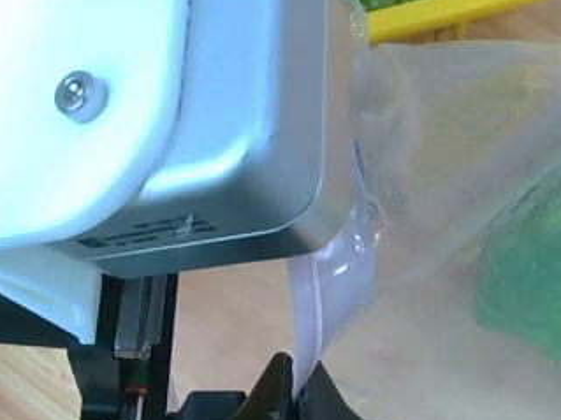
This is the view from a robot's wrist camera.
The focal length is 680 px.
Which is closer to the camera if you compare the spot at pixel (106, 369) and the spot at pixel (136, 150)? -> Going with the spot at pixel (136, 150).
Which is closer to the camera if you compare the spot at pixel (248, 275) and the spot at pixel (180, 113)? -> Going with the spot at pixel (180, 113).
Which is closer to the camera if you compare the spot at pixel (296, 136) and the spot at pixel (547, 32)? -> Going with the spot at pixel (296, 136).
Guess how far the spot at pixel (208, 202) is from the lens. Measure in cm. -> Its depth is about 8.0 cm.
